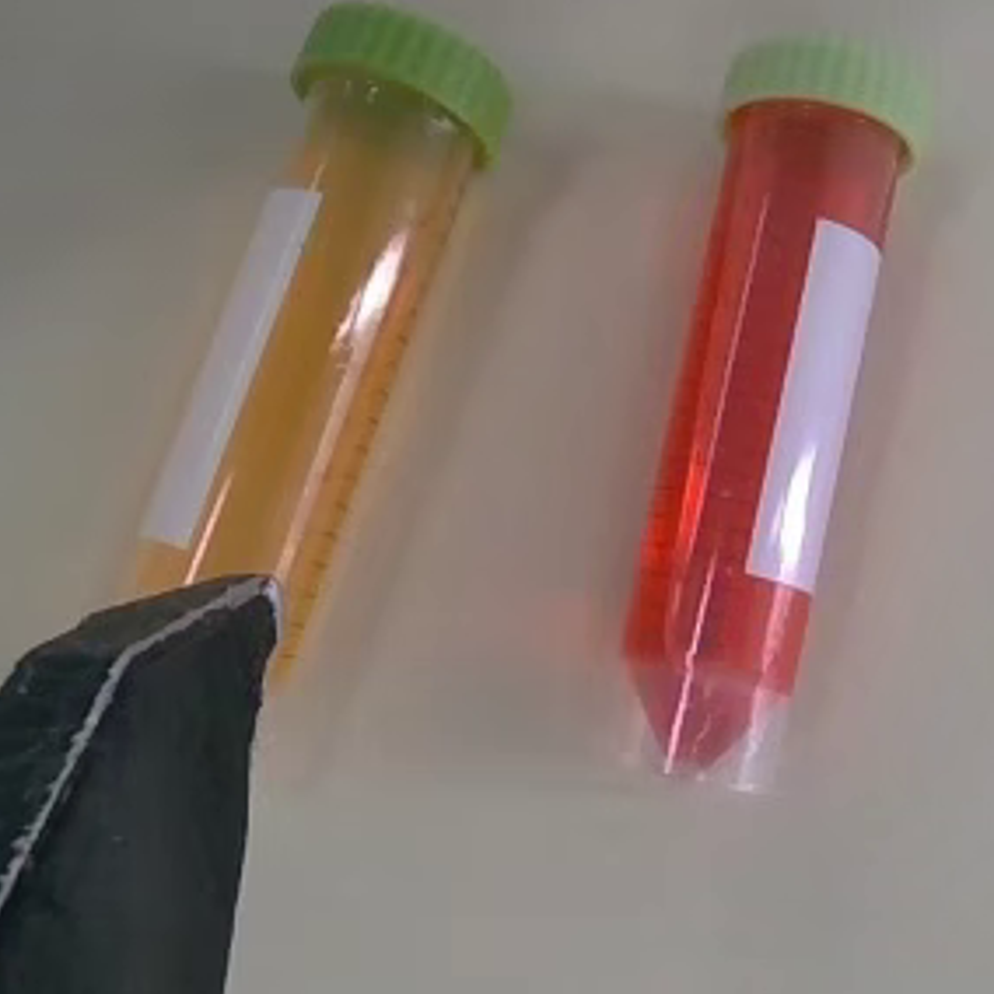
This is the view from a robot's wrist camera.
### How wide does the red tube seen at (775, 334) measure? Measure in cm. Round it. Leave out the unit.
3

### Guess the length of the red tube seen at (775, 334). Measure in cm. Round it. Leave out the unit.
11

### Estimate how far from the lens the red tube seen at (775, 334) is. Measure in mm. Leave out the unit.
213

